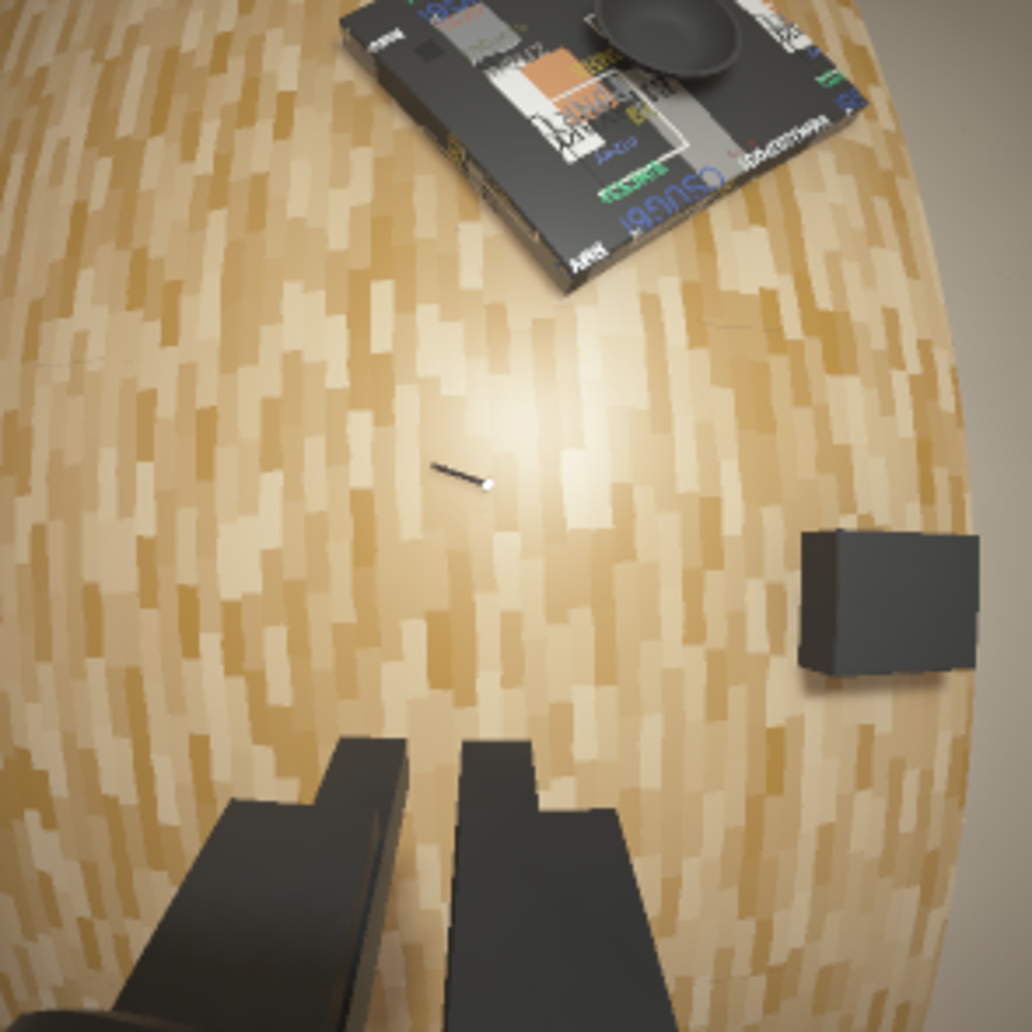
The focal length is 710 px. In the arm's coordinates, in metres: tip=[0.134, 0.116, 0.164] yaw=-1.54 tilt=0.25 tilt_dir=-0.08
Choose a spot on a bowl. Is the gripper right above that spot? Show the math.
Bowl: pixel (666, 26)
Spot straight below the gripper: (453, 644)
Offset right in the image: about 0.118 m
Offset up in the image: about 0.352 m
Image right, in the arm's axes = (cos(yaw), sin(yaw)) = (cos(-1.54), sin(-1.54)) = (0.031, -1.000)
Image up, in the arm's axes = (-sin(yaw), cos(yaw)) = (1.000, 0.031)
Move = offset right * image right + offset up * image up = 0.118 * (0.031, -1.000) + 0.352 * (1.000, 0.031) = (0.356, -0.107) m
New position = tip + move = (0.134, 0.116) + (0.356, -0.107) = (0.490, 0.009) m
Length of the move = sqrt(0.356^2 + (-0.107)^2) = 0.372 m
Lined up (within 0.02 m)? 0.372 >= 0.02, so no
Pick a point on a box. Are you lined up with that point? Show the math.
Box: pixel (886, 603)
Spot straight below the gripper: (453, 644)
Offset right in the image: about 0.214 m
Offset up in the image: about 0.021 m
Image right, in the arm's axes = (cos(yaw), sin(yaw)) = (cos(-1.54), sin(-1.54)) = (0.031, -1.000)
Image up, in the arm's axes = (-sin(yaw), cos(yaw)) = (1.000, 0.031)
Move = offset right * image right + offset up * image up = 0.214 * (0.031, -1.000) + 0.021 * (1.000, 0.031) = (0.028, -0.213) m
New position = tip + move = (0.134, 0.116) + (0.028, -0.213) = (0.162, -0.097) m
Length of the move = sqrt(0.028^2 + (-0.213)^2) = 0.215 m
Lined up (within 0.02 m)? 0.215 >= 0.02, so no
